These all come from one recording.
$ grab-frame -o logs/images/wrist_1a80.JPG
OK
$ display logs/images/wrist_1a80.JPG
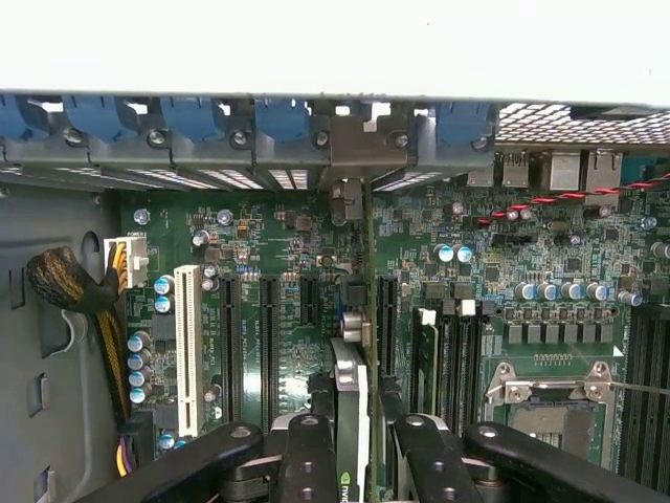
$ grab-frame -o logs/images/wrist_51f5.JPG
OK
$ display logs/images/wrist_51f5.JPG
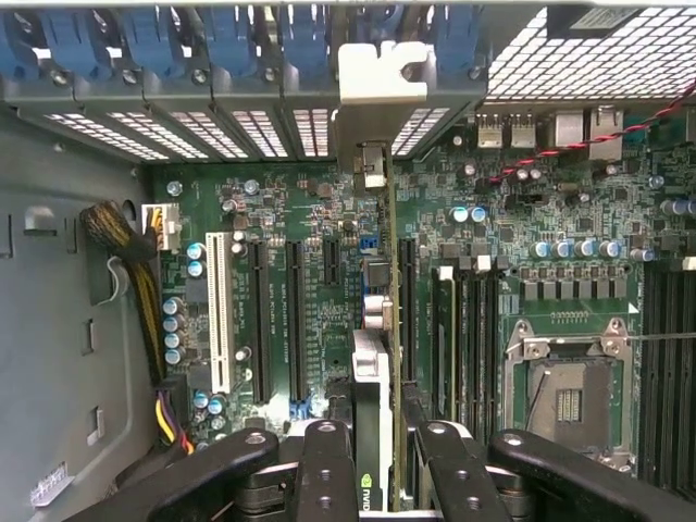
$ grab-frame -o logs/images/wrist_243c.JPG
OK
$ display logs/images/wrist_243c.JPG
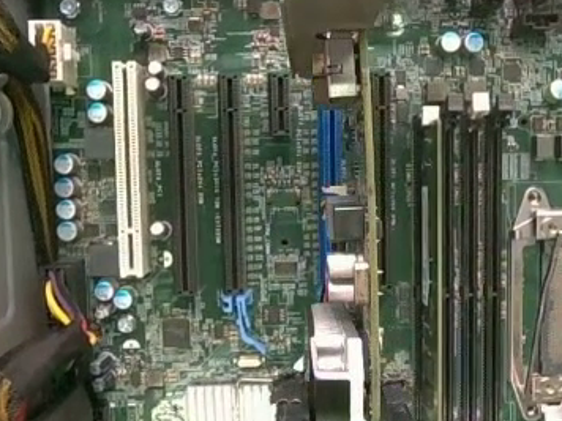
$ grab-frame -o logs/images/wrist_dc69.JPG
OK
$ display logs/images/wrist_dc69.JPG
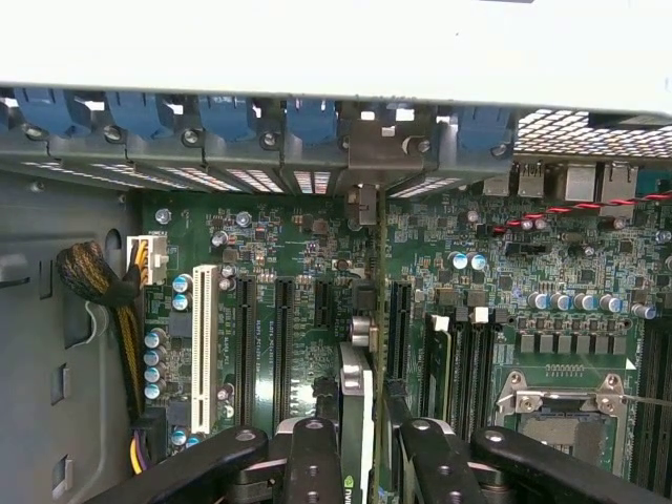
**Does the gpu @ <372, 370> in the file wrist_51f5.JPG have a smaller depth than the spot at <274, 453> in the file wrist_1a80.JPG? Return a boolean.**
False

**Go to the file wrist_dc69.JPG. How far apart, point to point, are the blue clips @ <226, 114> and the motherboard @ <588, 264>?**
0.215 meters.

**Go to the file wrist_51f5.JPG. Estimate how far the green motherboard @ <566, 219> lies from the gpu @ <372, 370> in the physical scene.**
0.171 meters.

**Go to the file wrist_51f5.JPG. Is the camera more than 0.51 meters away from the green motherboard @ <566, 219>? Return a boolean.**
False

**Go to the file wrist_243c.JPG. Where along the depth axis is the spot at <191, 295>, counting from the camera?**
0.266 meters.

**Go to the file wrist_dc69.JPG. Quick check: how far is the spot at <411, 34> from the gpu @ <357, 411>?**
0.123 meters.

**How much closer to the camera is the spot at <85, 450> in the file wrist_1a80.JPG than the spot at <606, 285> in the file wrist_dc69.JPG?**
0.038 meters.

